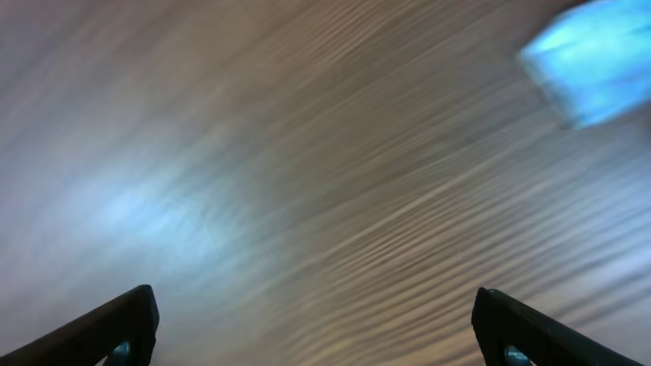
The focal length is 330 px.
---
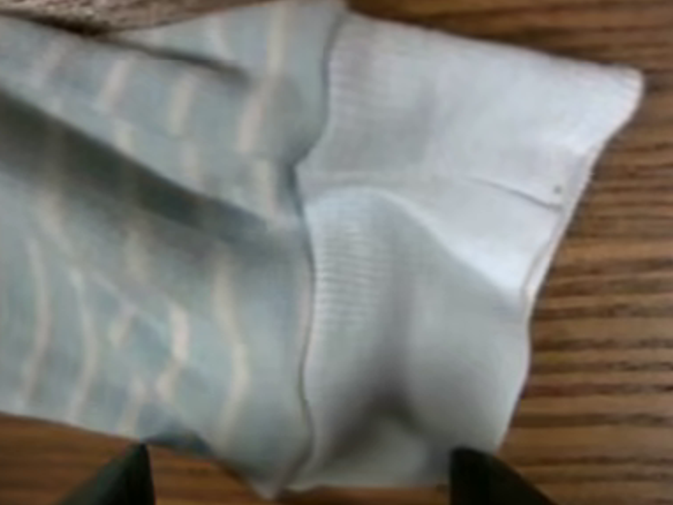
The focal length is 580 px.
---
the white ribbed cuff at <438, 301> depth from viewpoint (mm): 83
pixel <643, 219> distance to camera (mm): 76
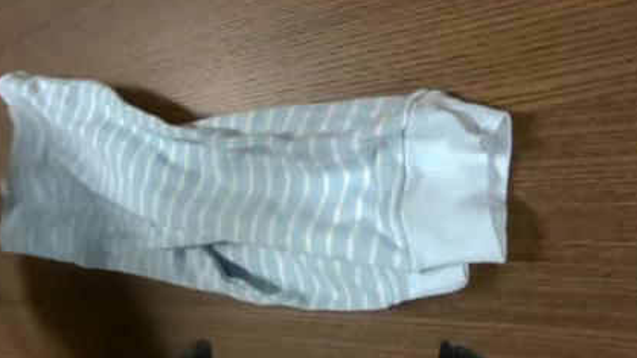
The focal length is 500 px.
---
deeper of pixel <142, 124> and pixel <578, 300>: pixel <142, 124>
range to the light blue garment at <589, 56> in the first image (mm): 220
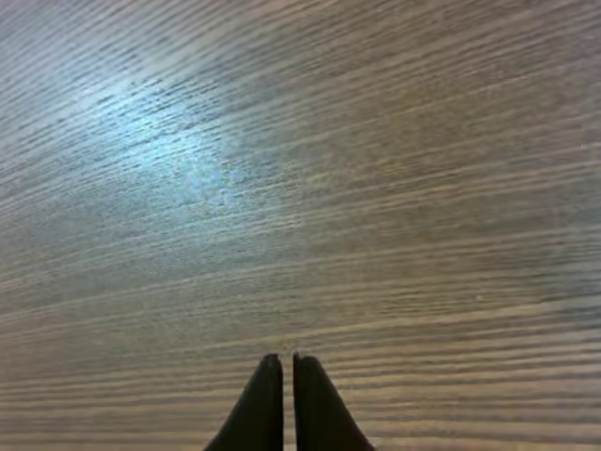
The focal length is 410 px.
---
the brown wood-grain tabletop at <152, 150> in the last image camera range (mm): 179
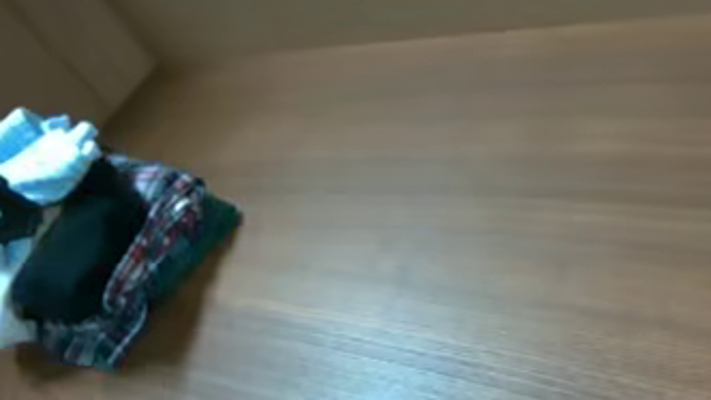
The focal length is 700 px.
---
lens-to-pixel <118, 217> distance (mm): 664
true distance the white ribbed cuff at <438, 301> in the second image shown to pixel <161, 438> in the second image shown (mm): 58
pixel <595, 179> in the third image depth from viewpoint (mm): 176
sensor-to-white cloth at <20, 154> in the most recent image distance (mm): 679
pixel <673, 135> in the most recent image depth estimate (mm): 524
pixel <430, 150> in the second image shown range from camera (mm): 75
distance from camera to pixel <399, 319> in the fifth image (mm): 533
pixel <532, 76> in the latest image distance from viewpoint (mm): 663
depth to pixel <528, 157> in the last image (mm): 587
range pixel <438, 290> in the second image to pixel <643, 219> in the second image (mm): 28
